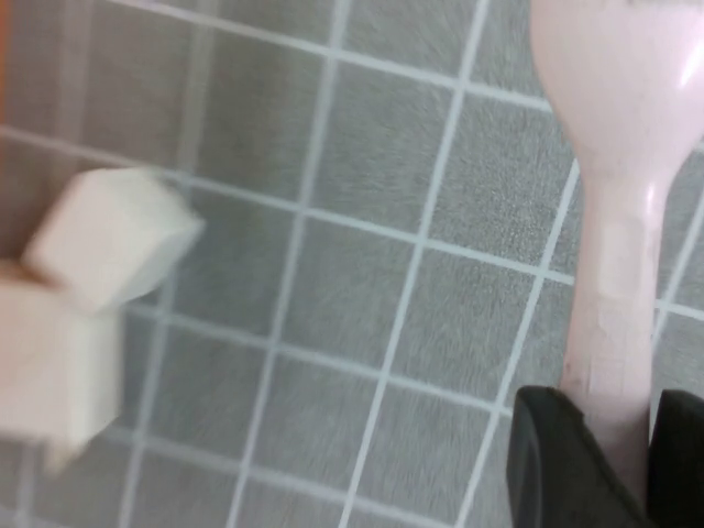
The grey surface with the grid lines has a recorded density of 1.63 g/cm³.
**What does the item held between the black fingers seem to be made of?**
It seems to be made of smooth plastic or silicone.

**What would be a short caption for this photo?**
Gripper holding a pale pink spoon

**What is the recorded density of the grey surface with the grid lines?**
1.63 g/cm³

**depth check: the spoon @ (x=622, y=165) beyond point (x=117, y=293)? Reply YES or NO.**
NO

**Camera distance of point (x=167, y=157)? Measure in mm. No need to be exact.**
251mm

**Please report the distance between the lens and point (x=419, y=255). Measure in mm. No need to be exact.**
247mm

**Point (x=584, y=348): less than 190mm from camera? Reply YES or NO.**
YES

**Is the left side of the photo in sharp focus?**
No, the left side is quite blurry.

